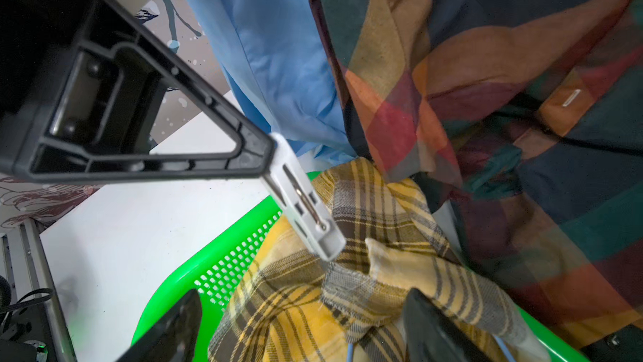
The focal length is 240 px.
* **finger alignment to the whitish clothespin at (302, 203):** left 0 millimeters, up 28 millimeters
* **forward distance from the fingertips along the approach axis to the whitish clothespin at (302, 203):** 22 millimeters
